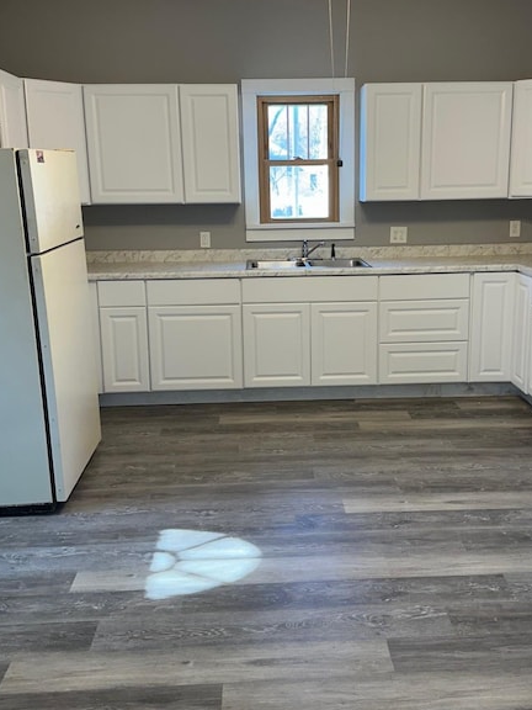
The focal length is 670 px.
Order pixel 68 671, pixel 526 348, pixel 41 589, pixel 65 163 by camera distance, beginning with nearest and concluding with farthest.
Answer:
pixel 68 671 → pixel 41 589 → pixel 65 163 → pixel 526 348

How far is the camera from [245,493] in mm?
3154

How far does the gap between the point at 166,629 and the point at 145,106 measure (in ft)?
10.0

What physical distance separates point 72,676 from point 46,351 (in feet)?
4.34

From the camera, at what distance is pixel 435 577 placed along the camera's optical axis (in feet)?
7.98

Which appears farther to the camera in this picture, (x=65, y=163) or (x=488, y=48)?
(x=488, y=48)

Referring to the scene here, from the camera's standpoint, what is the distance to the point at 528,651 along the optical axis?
204 centimetres

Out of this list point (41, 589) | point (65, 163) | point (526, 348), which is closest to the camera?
point (41, 589)

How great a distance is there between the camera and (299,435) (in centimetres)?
380

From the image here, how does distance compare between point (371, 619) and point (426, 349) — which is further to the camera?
point (426, 349)

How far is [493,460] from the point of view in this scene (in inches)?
133

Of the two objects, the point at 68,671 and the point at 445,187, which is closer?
the point at 68,671

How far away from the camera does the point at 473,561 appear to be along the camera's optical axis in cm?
252

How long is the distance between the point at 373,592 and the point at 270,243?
272 cm

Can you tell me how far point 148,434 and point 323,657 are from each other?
208cm

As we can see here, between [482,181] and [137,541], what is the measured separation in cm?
301

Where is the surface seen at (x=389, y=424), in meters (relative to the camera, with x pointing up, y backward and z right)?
(-0.40, -3.91, 0.73)

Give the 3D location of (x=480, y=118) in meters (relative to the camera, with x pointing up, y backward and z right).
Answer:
(1.49, -4.08, 1.36)

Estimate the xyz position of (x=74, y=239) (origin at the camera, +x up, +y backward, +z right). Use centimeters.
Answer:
(56, -327, -93)

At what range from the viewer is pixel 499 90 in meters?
4.04

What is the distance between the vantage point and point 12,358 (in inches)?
113

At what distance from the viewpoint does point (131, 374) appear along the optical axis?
13.9 feet

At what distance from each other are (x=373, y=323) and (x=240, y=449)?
1183 millimetres
